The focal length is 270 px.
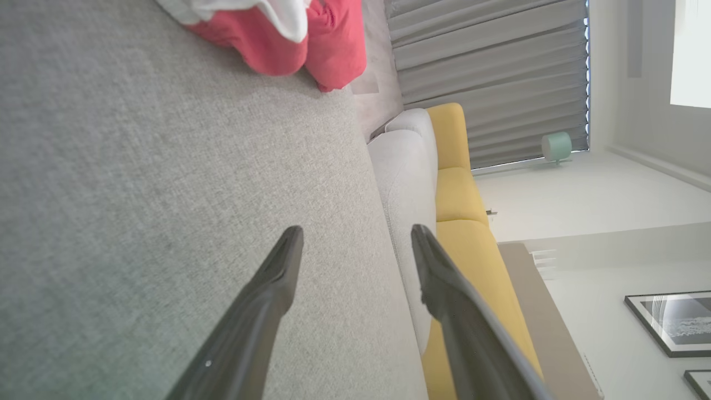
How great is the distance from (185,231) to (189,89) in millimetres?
64

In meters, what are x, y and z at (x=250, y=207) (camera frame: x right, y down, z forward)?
(-0.056, -0.003, 0.144)

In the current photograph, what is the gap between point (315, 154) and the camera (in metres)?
0.224

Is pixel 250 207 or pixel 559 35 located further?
pixel 559 35

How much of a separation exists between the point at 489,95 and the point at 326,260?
11.878 ft

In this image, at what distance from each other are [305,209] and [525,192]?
9.108 ft

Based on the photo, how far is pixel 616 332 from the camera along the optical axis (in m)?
1.259

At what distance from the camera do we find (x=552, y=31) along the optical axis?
277.1 cm

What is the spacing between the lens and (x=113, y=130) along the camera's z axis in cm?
8.8

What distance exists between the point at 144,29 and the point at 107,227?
7.9cm

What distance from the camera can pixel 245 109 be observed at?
0.150 m

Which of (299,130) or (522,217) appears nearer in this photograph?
(299,130)

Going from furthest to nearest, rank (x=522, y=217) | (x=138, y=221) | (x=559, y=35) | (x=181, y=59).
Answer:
(x=559, y=35) → (x=522, y=217) → (x=181, y=59) → (x=138, y=221)

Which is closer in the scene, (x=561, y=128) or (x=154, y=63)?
(x=154, y=63)

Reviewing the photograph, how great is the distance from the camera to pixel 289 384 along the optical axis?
15.1cm

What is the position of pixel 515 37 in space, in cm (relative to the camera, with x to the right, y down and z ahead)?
(173.8, -191.1, 287.1)

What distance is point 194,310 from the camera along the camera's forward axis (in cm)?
10.6

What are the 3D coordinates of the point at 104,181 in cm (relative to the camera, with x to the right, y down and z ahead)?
(-8.0, -1.0, 8.3)

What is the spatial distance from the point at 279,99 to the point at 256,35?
61 millimetres

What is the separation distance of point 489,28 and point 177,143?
12.364ft

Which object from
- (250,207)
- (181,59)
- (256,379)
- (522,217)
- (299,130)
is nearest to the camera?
(256,379)

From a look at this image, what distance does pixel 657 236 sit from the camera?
160.4 cm

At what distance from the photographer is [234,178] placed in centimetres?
13.7
